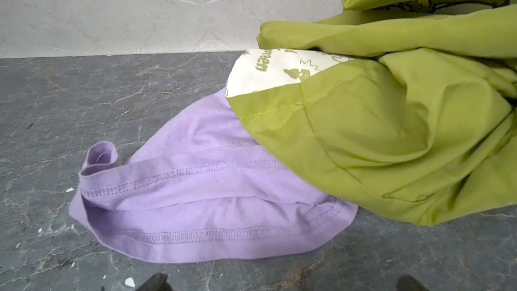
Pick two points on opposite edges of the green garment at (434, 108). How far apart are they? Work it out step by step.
Real size ≈ 14.4 cm
Edges: (424, 15), (446, 220)
Size in pixels = √((446 - 424)² + (220 - 15)²) = 206 px
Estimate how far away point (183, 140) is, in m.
0.21
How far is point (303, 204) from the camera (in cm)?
18.7
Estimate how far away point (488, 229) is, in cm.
18.3
